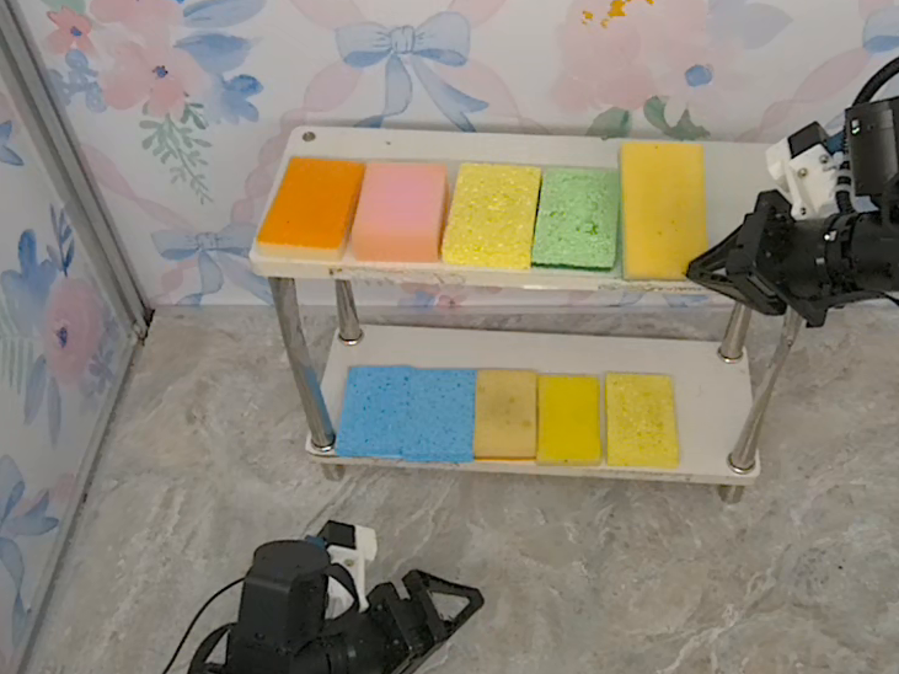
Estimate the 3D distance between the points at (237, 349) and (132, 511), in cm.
25.7
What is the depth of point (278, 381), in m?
1.159
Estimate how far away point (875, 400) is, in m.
1.144
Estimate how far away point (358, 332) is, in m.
1.111
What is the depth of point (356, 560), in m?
0.794
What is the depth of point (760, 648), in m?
0.937
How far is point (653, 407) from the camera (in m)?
1.034
